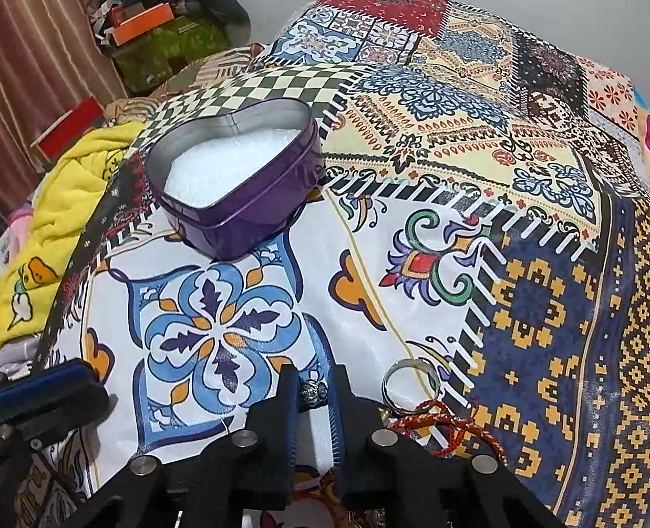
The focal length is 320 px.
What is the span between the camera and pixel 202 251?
0.157 metres

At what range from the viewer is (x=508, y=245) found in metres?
0.136

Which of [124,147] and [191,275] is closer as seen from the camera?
[191,275]

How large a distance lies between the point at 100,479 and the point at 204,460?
77mm

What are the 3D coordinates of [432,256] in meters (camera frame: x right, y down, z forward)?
(0.049, -0.004, 0.144)

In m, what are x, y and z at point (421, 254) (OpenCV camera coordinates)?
(0.045, -0.005, 0.146)

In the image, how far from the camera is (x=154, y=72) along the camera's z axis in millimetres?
1192

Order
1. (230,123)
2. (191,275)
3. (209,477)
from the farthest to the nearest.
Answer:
(230,123)
(191,275)
(209,477)

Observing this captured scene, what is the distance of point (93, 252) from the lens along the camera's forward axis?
182 millimetres

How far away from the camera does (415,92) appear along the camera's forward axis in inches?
7.57

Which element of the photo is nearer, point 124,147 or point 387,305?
point 387,305

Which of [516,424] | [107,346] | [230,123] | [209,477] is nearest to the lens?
[209,477]

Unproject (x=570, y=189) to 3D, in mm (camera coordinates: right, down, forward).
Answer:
(134, -44, 137)

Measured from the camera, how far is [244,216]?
139 millimetres

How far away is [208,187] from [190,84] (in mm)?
956

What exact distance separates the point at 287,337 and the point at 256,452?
60 millimetres

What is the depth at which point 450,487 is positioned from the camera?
0.058m

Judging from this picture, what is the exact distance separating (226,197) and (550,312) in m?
0.155

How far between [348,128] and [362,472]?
0.611 feet

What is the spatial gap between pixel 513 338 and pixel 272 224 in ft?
0.410

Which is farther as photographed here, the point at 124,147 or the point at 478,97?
the point at 124,147

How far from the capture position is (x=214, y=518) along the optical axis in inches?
1.82

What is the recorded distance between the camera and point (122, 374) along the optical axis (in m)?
0.115
